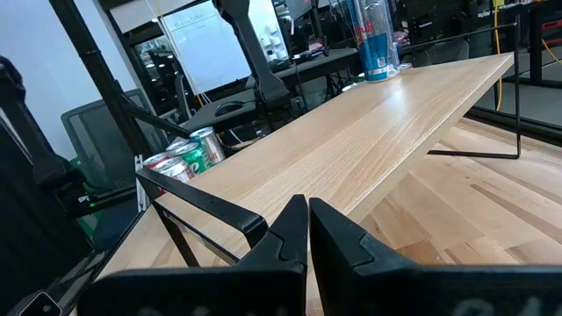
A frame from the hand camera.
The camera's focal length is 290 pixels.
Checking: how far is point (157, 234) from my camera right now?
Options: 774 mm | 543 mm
543 mm
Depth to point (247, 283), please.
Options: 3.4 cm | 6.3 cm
3.4 cm
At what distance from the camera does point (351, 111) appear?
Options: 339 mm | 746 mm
339 mm
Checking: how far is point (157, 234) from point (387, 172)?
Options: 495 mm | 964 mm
495 mm
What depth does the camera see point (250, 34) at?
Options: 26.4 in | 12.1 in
26.4 in
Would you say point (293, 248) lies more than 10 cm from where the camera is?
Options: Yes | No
No
